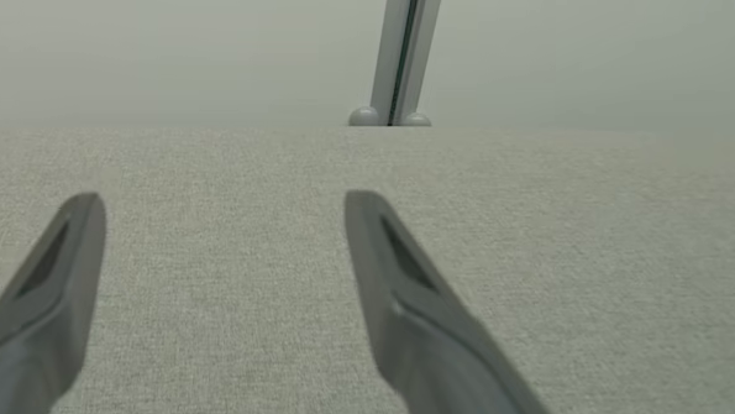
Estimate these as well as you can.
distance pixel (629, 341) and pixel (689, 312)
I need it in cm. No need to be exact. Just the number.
5
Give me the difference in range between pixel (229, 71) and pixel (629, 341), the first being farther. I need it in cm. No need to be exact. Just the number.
46
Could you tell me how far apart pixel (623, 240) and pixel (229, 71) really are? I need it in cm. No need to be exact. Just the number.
54
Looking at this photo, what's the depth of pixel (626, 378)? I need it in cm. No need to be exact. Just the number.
30
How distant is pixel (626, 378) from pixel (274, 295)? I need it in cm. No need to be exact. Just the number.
16
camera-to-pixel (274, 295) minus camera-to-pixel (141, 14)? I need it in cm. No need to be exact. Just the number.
-40
